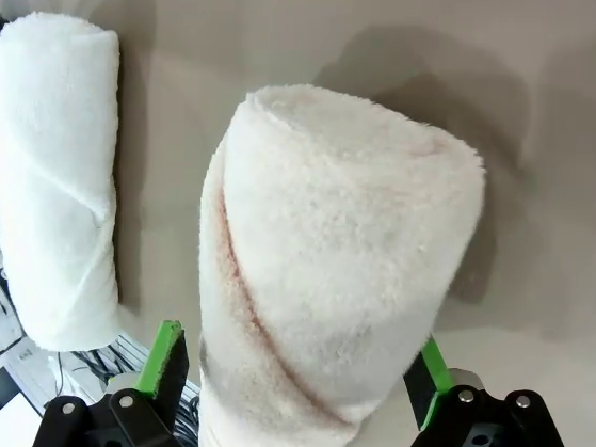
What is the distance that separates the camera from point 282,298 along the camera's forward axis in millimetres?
92

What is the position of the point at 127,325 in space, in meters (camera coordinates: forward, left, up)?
(0.290, 0.141, -0.084)

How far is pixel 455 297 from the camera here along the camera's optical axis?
0.473ft

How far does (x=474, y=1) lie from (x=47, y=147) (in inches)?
7.37

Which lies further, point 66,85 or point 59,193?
point 59,193

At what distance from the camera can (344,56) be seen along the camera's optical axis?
0.13 meters

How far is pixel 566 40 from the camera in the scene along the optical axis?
9.0 centimetres

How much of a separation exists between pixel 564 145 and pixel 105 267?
24.6 cm

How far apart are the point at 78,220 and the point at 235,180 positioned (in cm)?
14.3

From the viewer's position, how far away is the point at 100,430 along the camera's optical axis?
0.275 feet

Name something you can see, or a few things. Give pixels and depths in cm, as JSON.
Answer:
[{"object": "cream-peach towel", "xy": [334, 273], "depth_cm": 8.5}, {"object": "white towel", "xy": [53, 176], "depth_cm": 16.4}]

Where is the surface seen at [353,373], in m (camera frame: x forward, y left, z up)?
(0.097, -0.015, -0.040)

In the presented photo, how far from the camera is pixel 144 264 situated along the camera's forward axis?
239mm

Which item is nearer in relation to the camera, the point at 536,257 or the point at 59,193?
the point at 536,257

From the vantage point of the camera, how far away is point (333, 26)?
0.13m

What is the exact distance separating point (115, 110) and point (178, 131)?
0.04m

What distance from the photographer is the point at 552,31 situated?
0.09 metres

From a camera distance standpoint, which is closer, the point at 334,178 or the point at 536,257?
the point at 334,178
